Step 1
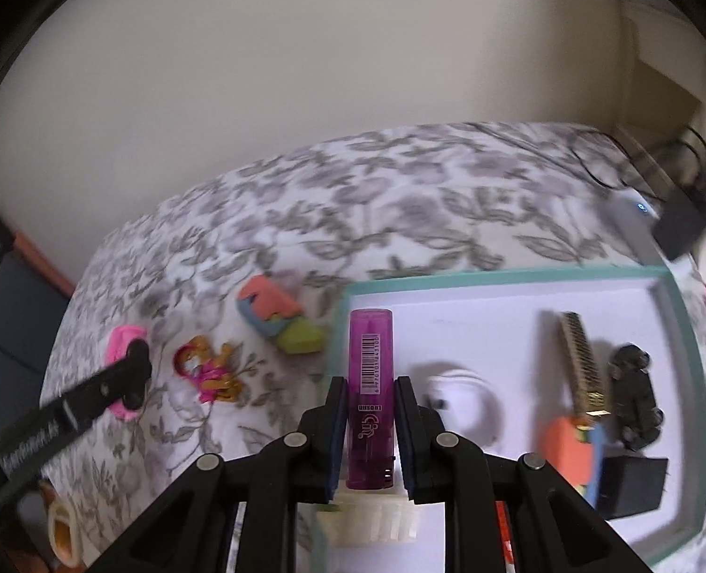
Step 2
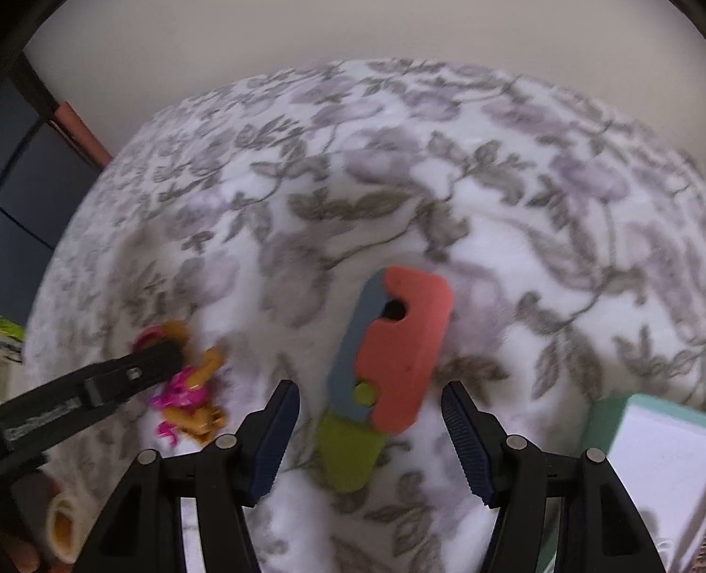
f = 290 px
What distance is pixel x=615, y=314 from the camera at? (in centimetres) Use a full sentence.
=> Seen from the camera, pixel x=615, y=314 lies at a depth of 10.6 centimetres.
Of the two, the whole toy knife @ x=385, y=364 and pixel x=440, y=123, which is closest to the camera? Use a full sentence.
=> When the whole toy knife @ x=385, y=364 and pixel x=440, y=123 are compared by distance to the camera, the closer is the whole toy knife @ x=385, y=364.
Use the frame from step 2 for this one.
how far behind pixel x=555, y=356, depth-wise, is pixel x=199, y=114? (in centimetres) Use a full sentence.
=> The additional distance from the camera to pixel x=199, y=114, beyond pixel x=555, y=356, is 25.2 centimetres.
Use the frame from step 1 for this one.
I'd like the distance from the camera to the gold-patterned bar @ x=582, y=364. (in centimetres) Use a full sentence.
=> The depth of the gold-patterned bar @ x=582, y=364 is 13.0 centimetres.
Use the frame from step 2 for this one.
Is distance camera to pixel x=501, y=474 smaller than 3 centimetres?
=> no
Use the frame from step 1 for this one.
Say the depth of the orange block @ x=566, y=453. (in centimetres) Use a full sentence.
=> The orange block @ x=566, y=453 has a depth from the camera of 11.2 centimetres.
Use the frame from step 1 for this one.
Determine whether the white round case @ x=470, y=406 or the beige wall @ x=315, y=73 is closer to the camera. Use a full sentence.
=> In the comparison between the white round case @ x=470, y=406 and the beige wall @ x=315, y=73, the closer to the camera is the white round case.
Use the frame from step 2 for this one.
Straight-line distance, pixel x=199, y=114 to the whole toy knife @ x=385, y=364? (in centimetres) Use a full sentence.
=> Pixel x=199, y=114 and the whole toy knife @ x=385, y=364 are 48.4 centimetres apart.
